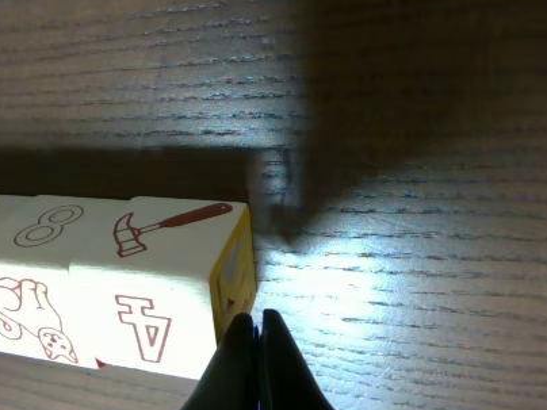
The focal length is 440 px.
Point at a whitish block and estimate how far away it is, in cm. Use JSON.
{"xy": [164, 275], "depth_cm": 8.2}
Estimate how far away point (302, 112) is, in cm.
9.3
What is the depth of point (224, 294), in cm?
8.8
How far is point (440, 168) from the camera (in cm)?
9.1
